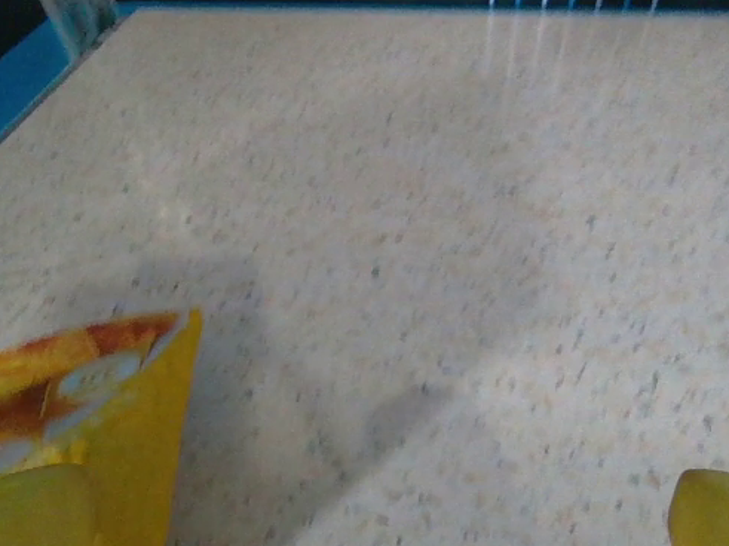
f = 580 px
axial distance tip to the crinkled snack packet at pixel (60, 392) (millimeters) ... 52
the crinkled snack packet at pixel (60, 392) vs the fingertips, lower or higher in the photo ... higher
